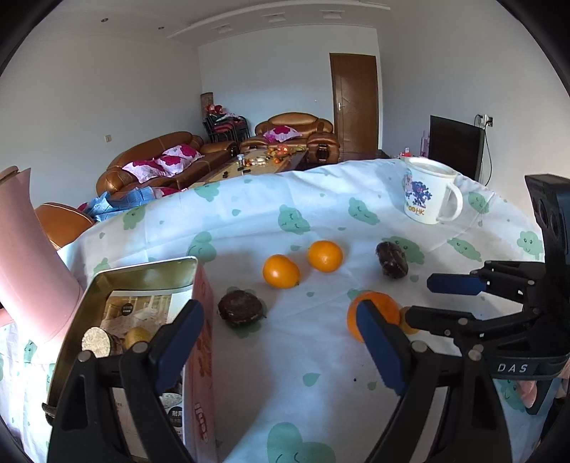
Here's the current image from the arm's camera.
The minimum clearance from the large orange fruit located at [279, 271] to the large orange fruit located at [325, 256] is 2.0 cm.
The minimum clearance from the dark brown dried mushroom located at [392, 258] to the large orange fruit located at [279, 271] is 8.9 cm.
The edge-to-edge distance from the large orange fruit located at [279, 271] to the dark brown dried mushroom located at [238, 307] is 2.7 cm.
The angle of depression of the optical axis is 33 deg.
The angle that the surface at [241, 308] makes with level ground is 21 deg.
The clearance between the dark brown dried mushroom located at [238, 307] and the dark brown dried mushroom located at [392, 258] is 13.3 cm.
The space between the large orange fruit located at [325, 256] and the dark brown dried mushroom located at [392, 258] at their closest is 4.0 cm.
